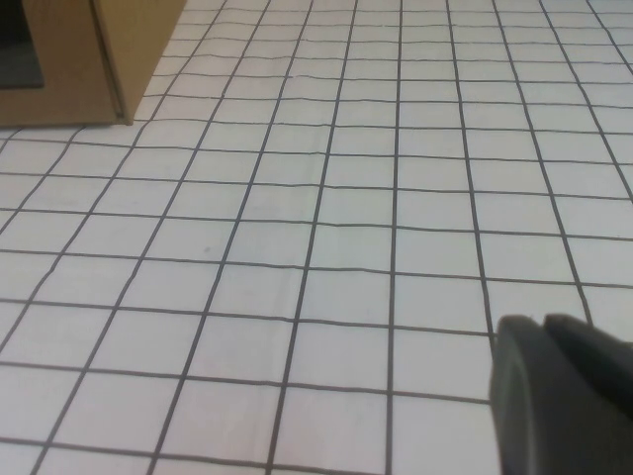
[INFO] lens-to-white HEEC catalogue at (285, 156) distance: No white HEEC catalogue visible.
[INFO] box pixel: (99, 48)
[INFO] depth of the point at (337, 67): 513 millimeters.
